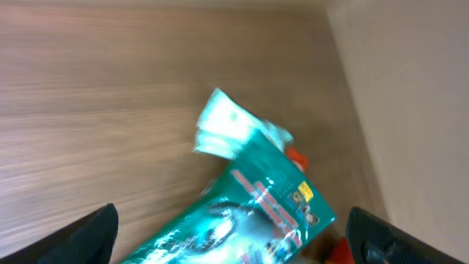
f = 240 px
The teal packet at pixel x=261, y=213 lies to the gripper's right.
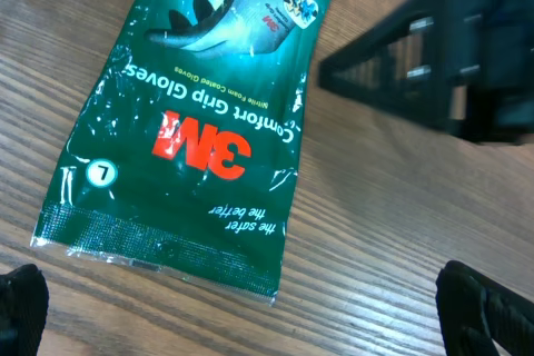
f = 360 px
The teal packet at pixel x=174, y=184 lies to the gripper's left.
